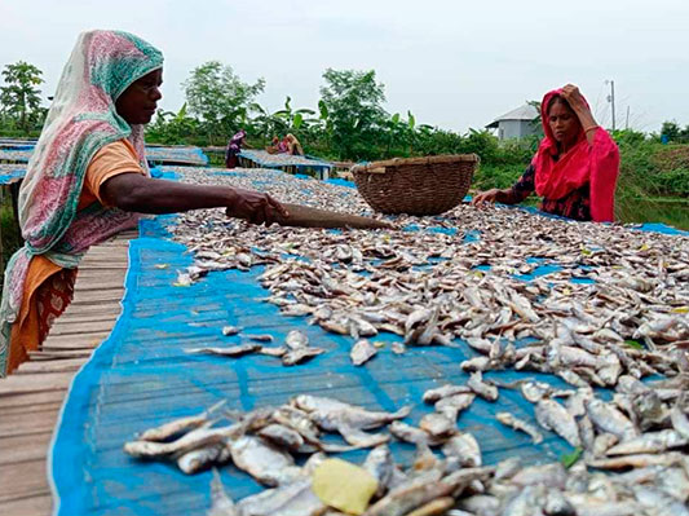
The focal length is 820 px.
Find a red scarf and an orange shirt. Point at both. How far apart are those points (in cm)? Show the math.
Red scarf: pixel (578, 167), depth ≈ 418.9 cm
Orange shirt: pixel (45, 267), depth ≈ 235.2 cm
Offset in the image plane ≈ 191.9 cm
Depth offset = 418.9 − 235.2 = 183.7 cm
Straight-line distance = √(offset in the image plane² + depth offset²) = √(191.9² + 183.7²) = 265.7 cm
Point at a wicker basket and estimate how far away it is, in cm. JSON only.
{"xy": [416, 182], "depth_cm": 365.4}
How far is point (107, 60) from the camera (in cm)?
245.1
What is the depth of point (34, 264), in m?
2.354
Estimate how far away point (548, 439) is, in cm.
142.8
